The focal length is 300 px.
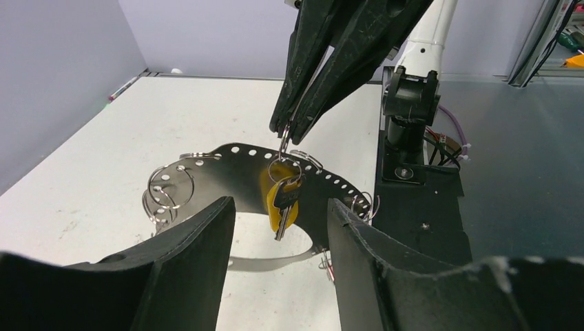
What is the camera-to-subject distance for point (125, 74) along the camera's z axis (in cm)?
89.7

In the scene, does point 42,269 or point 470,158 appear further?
point 470,158

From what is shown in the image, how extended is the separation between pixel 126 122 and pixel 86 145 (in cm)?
10.2

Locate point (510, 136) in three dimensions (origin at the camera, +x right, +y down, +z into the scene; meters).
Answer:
(0.419, -0.063, 0.560)

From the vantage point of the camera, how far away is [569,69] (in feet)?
2.32

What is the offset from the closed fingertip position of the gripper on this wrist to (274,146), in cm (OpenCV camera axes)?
(-2.7, -6.3, 45.7)

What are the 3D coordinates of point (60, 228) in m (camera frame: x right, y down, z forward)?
(-0.394, 0.102, 0.506)

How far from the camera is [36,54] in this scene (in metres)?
0.65

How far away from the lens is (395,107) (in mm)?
462

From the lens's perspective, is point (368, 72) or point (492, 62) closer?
point (368, 72)

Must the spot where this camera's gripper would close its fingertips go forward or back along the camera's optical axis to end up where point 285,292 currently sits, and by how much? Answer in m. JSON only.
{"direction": "forward", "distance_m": 0.241}

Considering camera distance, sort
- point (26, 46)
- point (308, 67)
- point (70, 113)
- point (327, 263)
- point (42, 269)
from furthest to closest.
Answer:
point (70, 113), point (26, 46), point (327, 263), point (308, 67), point (42, 269)

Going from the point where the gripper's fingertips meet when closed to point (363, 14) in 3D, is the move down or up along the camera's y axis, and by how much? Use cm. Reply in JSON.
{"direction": "up", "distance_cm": 8.7}

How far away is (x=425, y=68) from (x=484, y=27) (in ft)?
1.19

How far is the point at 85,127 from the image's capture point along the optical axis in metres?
0.73

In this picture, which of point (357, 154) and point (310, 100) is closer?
point (310, 100)

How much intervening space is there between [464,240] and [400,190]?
0.12m

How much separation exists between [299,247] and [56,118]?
2.246 feet

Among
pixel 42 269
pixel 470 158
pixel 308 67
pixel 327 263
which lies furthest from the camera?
pixel 470 158

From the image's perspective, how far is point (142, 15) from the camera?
84.8cm

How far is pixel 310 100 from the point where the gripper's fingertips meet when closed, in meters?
0.05

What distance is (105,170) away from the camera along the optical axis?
604mm

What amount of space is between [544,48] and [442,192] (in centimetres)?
42.7

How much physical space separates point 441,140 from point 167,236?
58.4 centimetres

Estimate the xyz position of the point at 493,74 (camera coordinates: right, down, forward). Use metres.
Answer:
(0.491, -0.230, 0.712)

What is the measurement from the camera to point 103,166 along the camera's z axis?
61.5 cm

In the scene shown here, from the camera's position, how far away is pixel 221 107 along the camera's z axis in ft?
2.40
